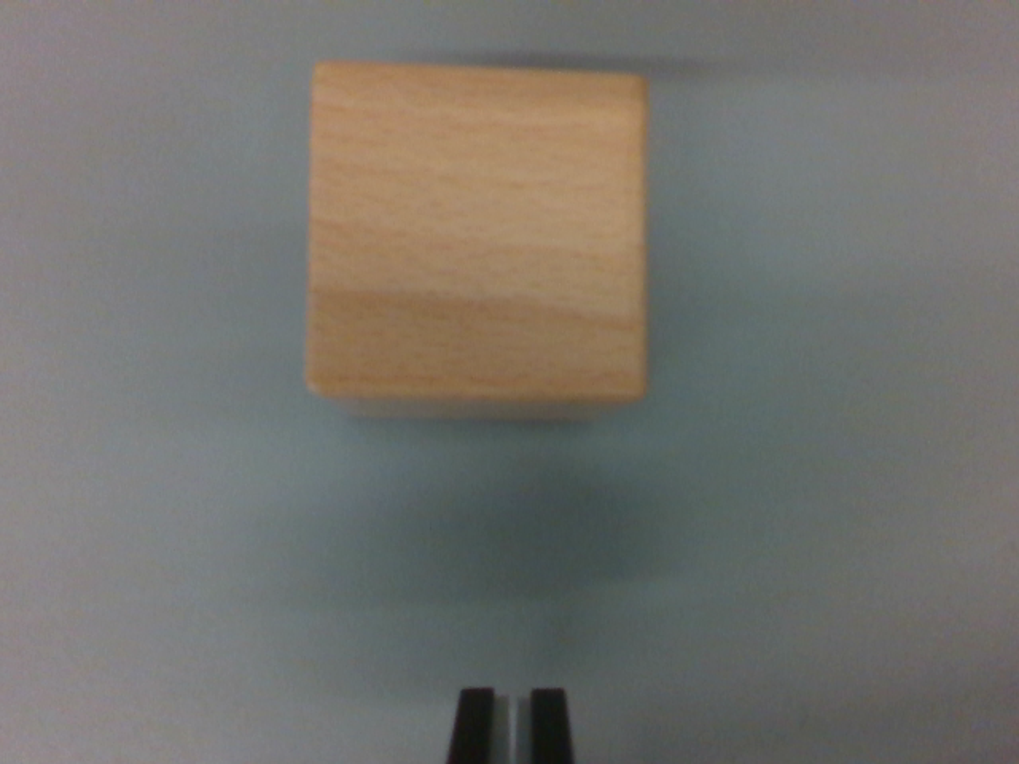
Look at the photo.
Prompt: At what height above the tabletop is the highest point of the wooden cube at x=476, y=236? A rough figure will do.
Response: Its top is 4 cm up.

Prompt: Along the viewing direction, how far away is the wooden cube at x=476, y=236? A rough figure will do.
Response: About 13 cm from the camera.

